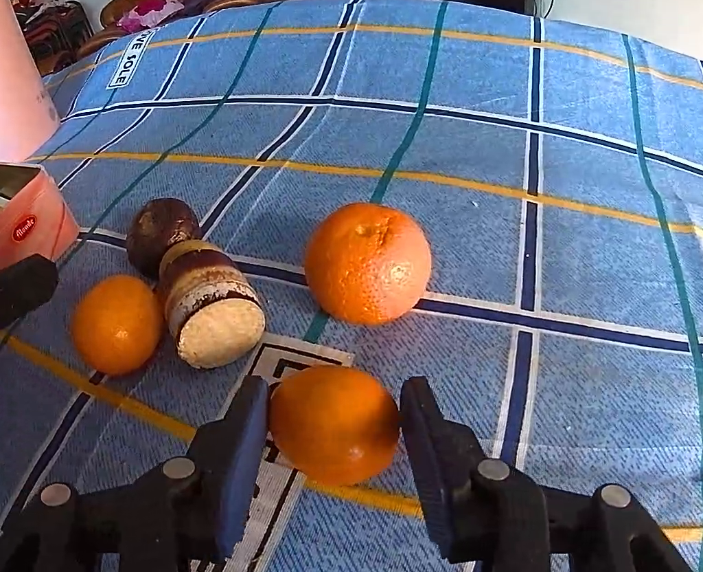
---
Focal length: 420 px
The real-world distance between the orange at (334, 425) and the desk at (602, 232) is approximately 161mm.
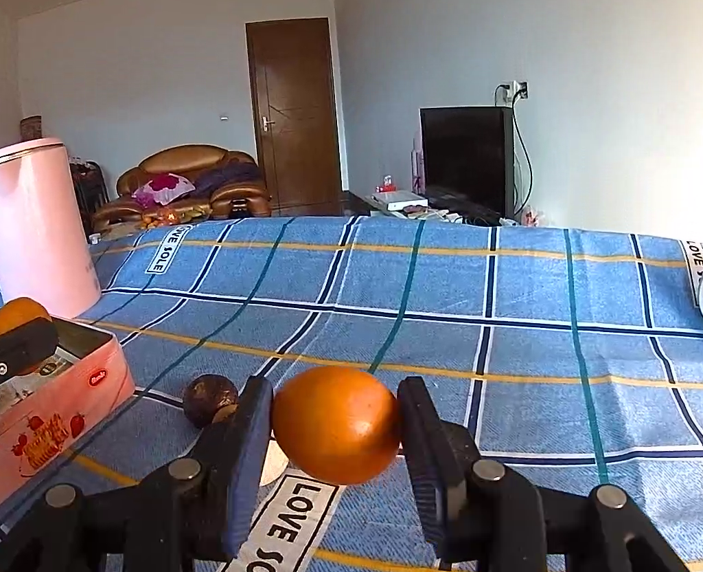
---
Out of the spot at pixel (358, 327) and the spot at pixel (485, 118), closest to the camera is the spot at pixel (358, 327).
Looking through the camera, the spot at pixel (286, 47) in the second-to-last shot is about 306mm away.
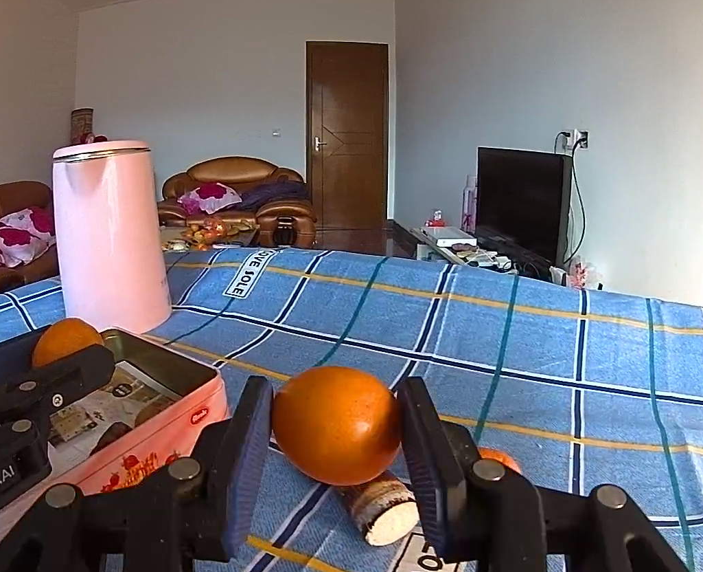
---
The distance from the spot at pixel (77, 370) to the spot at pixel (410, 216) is 4020mm.
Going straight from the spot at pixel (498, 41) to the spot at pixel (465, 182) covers 988mm.
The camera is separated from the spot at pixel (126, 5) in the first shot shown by 2621mm.
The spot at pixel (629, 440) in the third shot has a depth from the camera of 257mm.
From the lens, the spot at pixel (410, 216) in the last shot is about 4036mm away.
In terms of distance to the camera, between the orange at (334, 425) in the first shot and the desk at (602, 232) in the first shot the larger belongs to the desk.
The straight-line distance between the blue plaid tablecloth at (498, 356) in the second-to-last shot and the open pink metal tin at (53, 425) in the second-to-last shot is 321mm.
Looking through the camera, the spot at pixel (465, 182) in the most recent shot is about 2719mm away.
